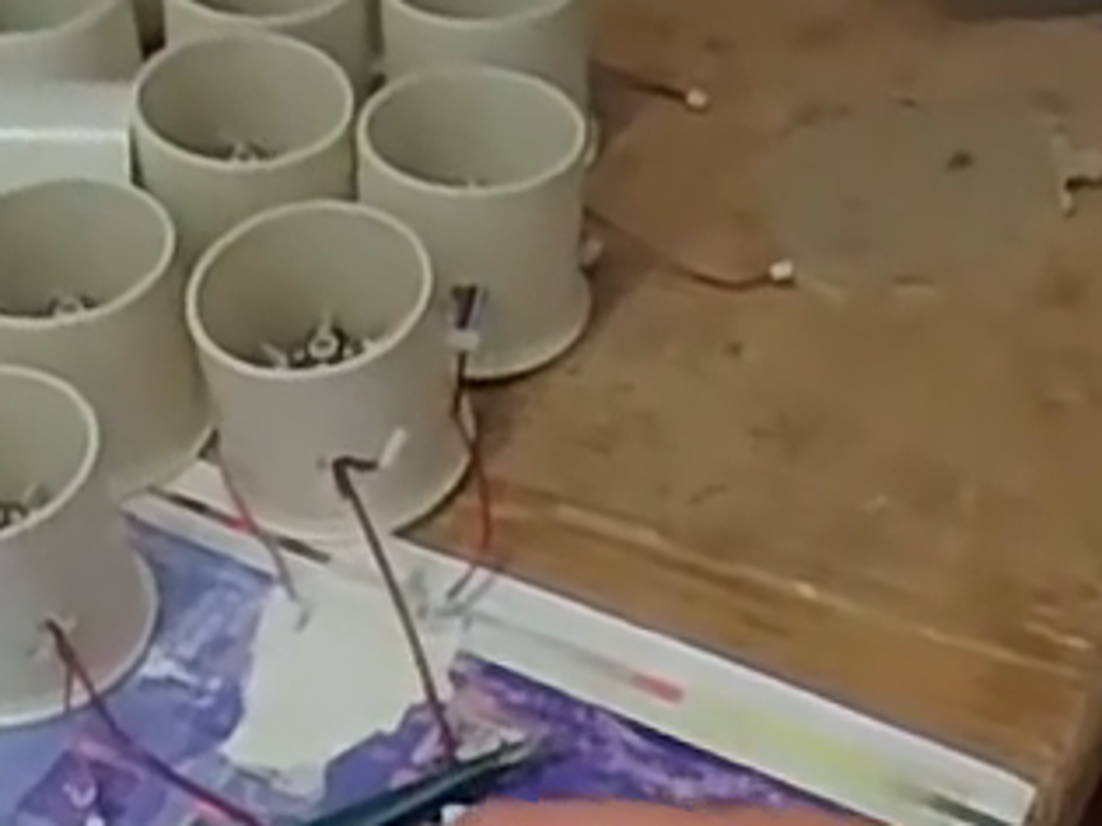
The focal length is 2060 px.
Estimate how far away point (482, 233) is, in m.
0.449
